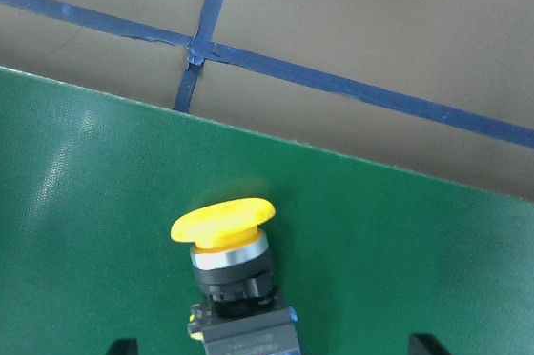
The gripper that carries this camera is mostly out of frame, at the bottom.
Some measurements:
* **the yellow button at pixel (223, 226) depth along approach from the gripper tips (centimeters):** 0.9
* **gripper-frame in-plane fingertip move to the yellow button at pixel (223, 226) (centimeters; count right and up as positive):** -1.7, 4.2
